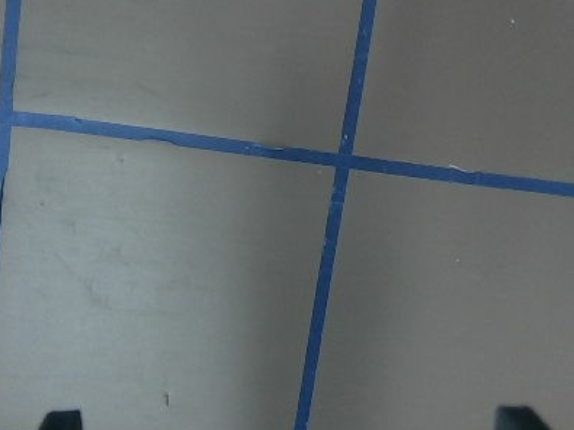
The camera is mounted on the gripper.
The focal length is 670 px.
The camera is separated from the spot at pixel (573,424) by 0.54 m.
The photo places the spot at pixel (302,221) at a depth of 0.49 m.
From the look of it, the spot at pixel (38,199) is 0.46 m from the camera.
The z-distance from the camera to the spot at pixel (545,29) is 0.48 m.
